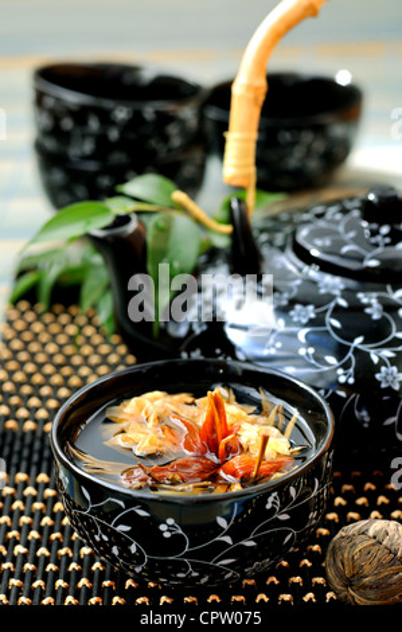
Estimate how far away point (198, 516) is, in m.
0.411
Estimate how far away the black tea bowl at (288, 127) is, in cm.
67.8
